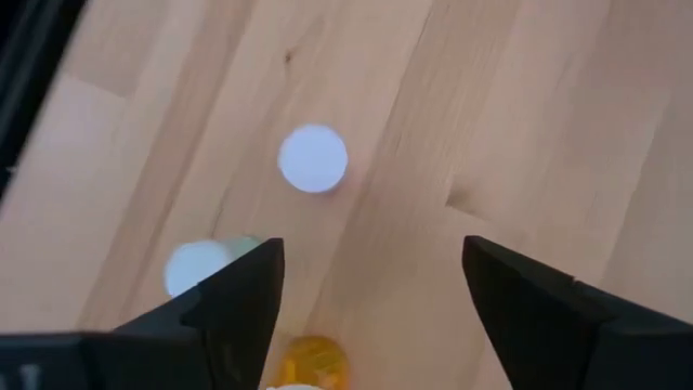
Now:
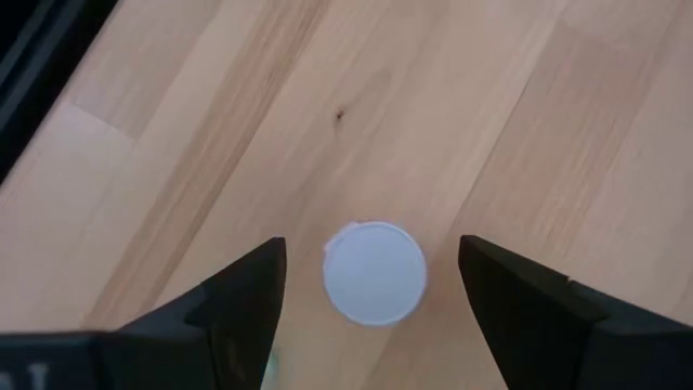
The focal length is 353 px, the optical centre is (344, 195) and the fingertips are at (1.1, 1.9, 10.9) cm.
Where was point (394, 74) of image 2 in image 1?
[327, 17]
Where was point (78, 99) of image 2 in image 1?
[75, 67]
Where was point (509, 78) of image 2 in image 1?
[412, 19]
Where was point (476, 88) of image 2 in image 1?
[388, 28]
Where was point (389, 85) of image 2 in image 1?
[323, 30]
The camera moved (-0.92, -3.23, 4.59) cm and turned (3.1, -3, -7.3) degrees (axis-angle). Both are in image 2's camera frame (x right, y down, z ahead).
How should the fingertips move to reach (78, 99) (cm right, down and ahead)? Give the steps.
In image 1: (75, 67)
Lens distortion: small
Without the rotation = (75, 67) rotated by (-3.1, 3, 7.3) degrees = (124, 62)
Disparity in x = 124 - 78 = 46 px
Pixels from centre = 124 - 344 = -220 px
Depth = (focal length · move right - pixels from centre · move ahead) / disparity = (353 · (-0.92) - (-220) · 4.59) / 46 = (-324.76 - (-1009.8)) / 46 = 685.04 / 46 = 14.9 cm
Right of the camera ≈ -11.4 cm
Down from the camera ≈ -4.1 cm
Offset = (right, down, depth) - fingertips = (-11.4, -4.1, 14.9) - (1.1, 1.9, 10.9) = (-12.5, -6.0, 4.0) cm
Between the fingers? no
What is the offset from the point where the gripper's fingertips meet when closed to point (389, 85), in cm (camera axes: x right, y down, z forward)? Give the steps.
In image 1: (323, 30)
Lens distortion: small
Without the rotation = (323, 30) rotated by (-3.1, 3, 7.3) degrees = (361, 53)
Disparity in y = 53 - 85 = -32 px
Pixels from centre = 53 - 195 = -142 px
Depth = (focal length · move down - pixels from centre · move ahead) / disparity = (353 · (-3.23) - (-142) · 4.59) / (-32) = (-1140.19 - (-651.78)) / (-32) = -488.41 / (-32) = 15.3 cm
Right of the camera = (x - centre x) · depth / focal length = (389 - 344) · 15.3 / 353 = 2.0 cm
Down from the camera = (y - centre y) · depth / focal length = (85 - 195) · 15.3 / 353 = -4.8 cm
Offset = (right, down, depth) - fingertips = (2.0, -4.8, 15.3) - (1.1, 1.9, 10.9) = (0.9, -6.7, 4.4) cm
Between the fingers? no
